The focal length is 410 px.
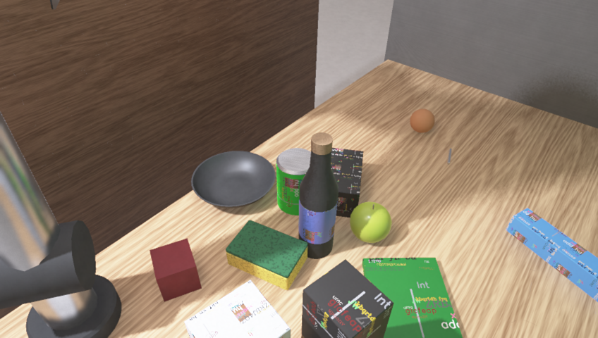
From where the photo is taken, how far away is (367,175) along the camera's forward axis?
2.798 feet

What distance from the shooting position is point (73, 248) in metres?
0.48

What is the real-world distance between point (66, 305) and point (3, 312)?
56.9 cm

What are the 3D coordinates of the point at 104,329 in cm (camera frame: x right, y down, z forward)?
(-27.1, 22.4, 56.3)

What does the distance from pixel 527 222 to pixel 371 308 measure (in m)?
0.44

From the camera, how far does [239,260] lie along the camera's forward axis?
25.68 inches

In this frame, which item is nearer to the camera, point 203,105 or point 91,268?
point 91,268

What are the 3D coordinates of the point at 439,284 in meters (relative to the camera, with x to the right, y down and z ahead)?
(0.220, 0.182, 0.636)

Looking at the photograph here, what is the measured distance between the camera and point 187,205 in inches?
30.69

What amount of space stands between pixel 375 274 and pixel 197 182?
0.38m

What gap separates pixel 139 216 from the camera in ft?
3.71

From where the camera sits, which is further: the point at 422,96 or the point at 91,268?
the point at 422,96

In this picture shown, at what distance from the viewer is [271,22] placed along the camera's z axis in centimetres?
121.4

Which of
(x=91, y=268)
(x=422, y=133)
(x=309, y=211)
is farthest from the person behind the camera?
(x=422, y=133)

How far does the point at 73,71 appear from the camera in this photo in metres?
0.82

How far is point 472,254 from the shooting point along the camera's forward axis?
2.295ft

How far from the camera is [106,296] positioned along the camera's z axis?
59.0cm

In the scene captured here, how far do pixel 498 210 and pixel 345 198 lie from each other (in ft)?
1.00

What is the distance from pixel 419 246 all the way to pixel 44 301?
0.57m

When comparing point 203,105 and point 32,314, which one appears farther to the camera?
point 203,105

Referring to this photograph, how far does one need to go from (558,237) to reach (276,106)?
3.140 feet

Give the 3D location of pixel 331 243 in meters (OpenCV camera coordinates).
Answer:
(0.055, 0.127, 0.686)

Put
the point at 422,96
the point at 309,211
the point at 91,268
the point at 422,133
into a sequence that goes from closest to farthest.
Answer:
the point at 91,268 < the point at 309,211 < the point at 422,133 < the point at 422,96
